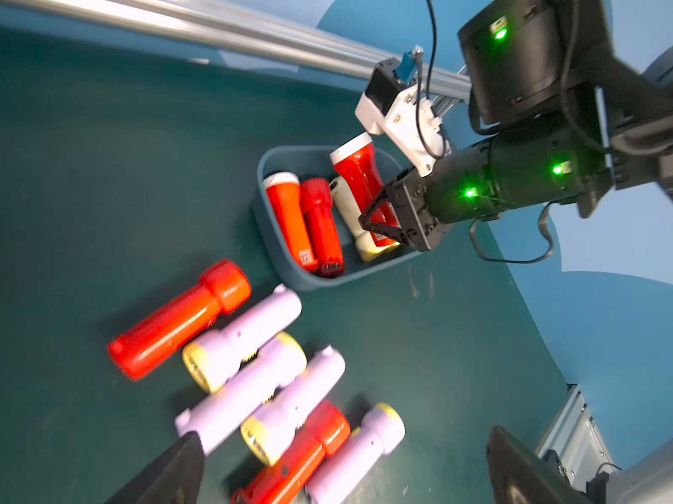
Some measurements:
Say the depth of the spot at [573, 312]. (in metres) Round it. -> The camera is 0.60 m from the spot at [573, 312].
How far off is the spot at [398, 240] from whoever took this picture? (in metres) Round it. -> The depth is 0.29 m.
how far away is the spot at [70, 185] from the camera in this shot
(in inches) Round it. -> Roughly 11 in from the viewpoint.
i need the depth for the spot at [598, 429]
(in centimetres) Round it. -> The spot at [598, 429] sits about 60 cm away.
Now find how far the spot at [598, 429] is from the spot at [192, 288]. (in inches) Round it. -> Just about 34 in.
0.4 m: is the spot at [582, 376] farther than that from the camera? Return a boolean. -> True
